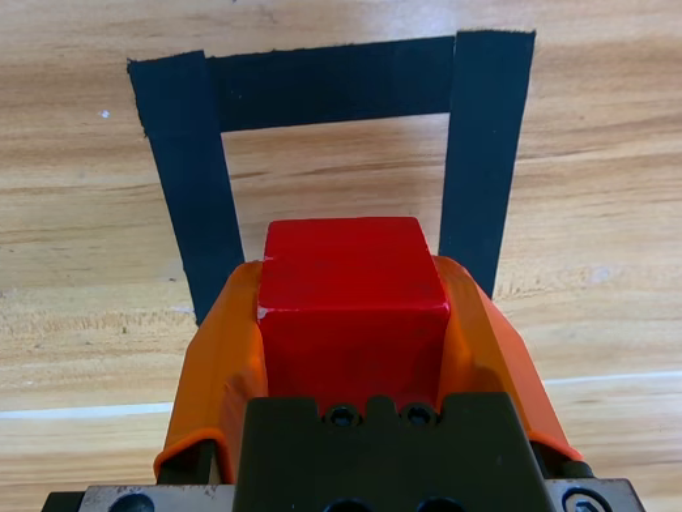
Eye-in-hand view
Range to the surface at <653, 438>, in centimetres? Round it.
23 centimetres.
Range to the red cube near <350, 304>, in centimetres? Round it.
11 centimetres.
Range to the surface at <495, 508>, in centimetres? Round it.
6 centimetres.
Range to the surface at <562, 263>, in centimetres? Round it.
17 centimetres.
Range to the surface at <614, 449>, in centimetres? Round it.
23 centimetres.
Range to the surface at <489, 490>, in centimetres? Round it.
7 centimetres.
